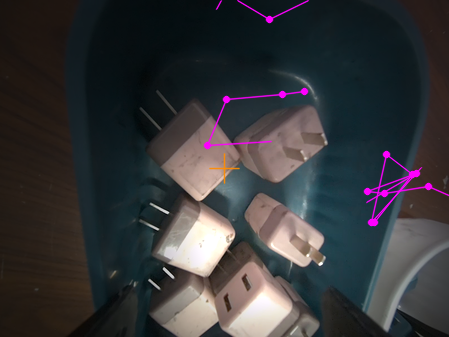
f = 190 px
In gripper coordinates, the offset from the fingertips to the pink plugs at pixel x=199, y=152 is 15 mm to the left, 49 mm up and 40 mm forward.
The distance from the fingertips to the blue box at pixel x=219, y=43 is 123 mm.
